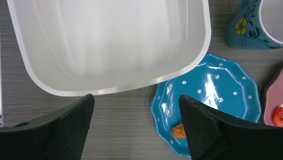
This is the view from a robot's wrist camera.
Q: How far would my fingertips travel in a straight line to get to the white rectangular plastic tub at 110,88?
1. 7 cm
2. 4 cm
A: 1
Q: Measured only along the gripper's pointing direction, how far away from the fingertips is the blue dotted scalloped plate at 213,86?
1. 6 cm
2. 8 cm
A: 2
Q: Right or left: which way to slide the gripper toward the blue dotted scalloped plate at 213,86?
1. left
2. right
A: 2
